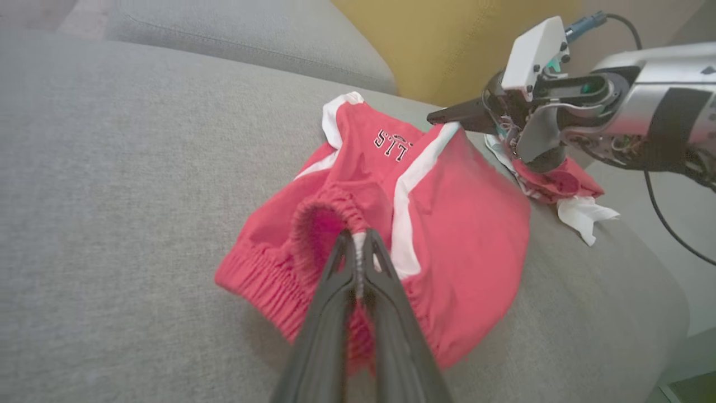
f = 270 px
which one is more distant the yellow cushion near (447, 39) or the spot at (86, 73)
=> yellow cushion near (447, 39)
which is nearer, the spot at (331, 272) or the spot at (151, 218)
=> spot at (331, 272)
What's the distance between the spot at (151, 218) and the yellow cushion near (447, 39) in cm? Digits only.
=> 65.0
The spot at (451, 118) — depth in cm? Digits only.
=> 27.2
At what distance from the camera does the spot at (589, 373) appear in cm? Digits only.
=> 21.5
